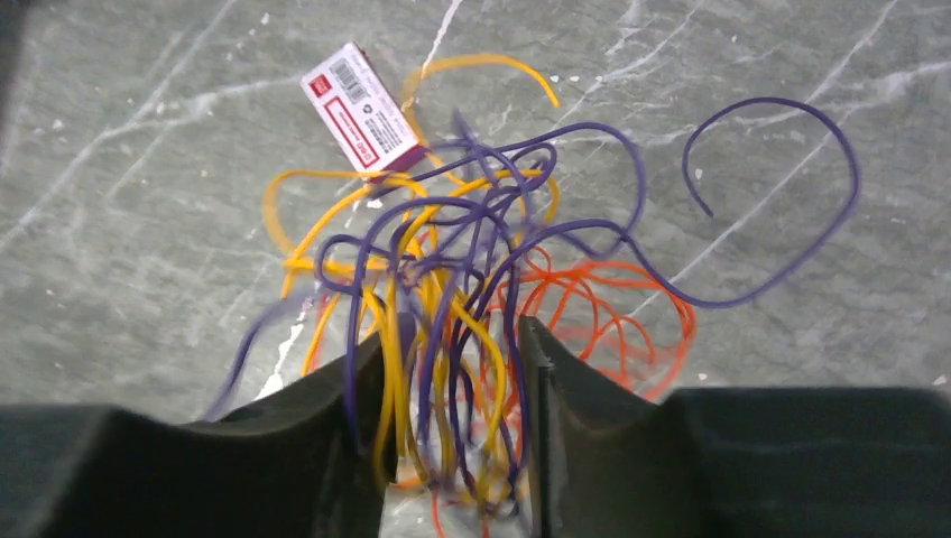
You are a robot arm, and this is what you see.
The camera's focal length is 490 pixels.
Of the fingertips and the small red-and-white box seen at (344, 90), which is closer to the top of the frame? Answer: The small red-and-white box seen at (344, 90) is closer to the top edge than the fingertips.
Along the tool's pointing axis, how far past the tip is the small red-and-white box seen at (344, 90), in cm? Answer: 16.0 cm.
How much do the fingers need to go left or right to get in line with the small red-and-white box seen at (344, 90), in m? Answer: That's 0.070 m to the left.
